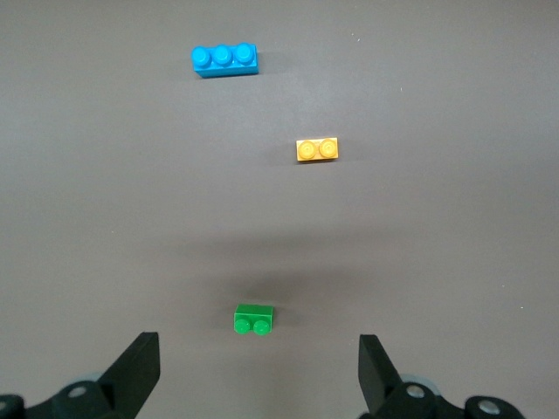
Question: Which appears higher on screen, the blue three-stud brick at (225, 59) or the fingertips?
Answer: the blue three-stud brick at (225, 59)

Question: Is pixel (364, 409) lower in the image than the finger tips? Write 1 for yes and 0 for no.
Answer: 1

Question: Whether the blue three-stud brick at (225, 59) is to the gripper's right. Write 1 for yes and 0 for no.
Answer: 0

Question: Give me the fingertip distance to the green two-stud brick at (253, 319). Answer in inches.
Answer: approx. 17in

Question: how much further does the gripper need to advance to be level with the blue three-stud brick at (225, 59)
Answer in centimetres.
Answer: approx. 35cm

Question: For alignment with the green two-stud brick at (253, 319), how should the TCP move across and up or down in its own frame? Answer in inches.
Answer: 2in left, 6in down

